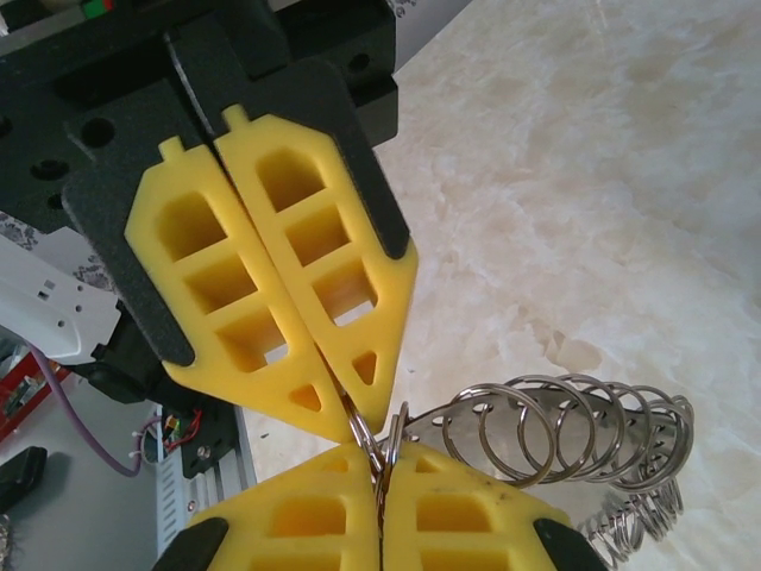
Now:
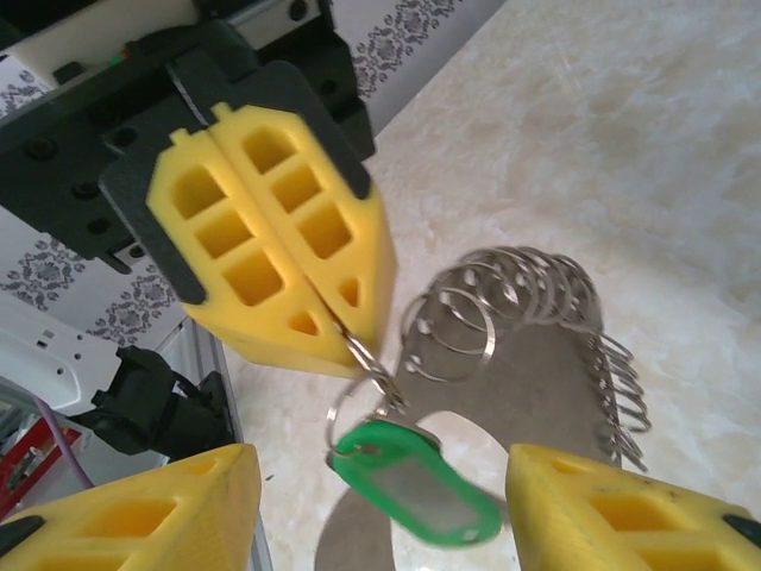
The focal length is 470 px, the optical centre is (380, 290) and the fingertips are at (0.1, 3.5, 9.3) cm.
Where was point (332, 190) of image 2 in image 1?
[360, 244]
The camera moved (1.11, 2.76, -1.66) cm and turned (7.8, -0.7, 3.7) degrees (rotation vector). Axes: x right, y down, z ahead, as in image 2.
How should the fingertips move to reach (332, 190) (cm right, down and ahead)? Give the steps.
In image 1: (360, 244)
Lens distortion: small
Without the rotation = (360, 244) rotated by (-7.8, 0.7, -3.7) degrees = (365, 309)
Shift in y = 309 - 190 = 119 px
Pixels from centre = 309 - 290 = 19 px
Depth = (focal length × move down - pixels from centre × move ahead) / shift = (470 × 2.76 - 19 × (-1.66)) / 119 = (1297.2 - (-31.54)) / 119 = 1328.74 / 119 = 11.2 cm
Right of the camera = (x - centre x) × depth / focal length = (332 - 380) × 11.2 / 470 = -1.1 cm
Down from the camera = (y - centre y) × depth / focal length = (190 - 290) × 11.2 / 470 = -2.4 cm
From the fingertips = (right, down, depth) - fingertips = (-1.1, -2.4, 11.2) - (0.1, 3.5, 9.3) = (-1.2, -5.9, 1.9) cm
Between the fingers? no
